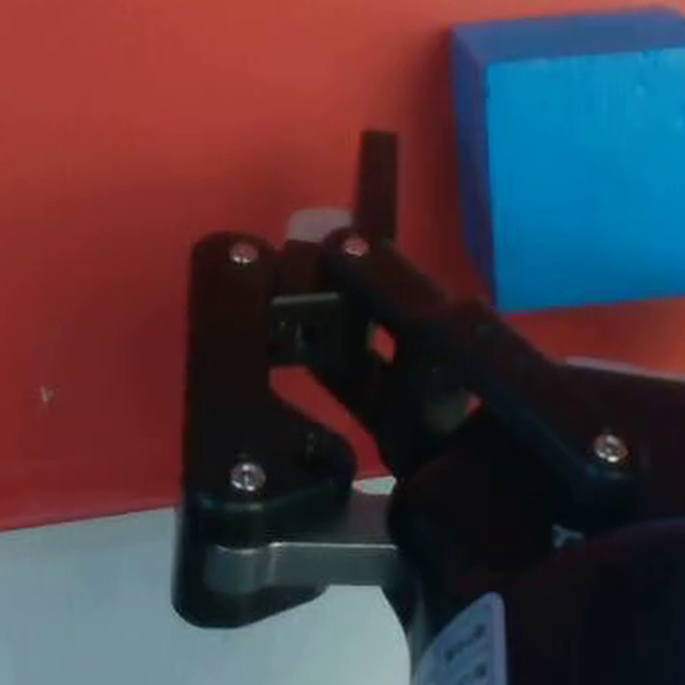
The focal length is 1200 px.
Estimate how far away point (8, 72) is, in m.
0.26
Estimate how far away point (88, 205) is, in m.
0.28
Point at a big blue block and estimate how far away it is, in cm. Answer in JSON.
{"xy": [594, 118], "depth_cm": 23.3}
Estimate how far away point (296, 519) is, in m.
0.15
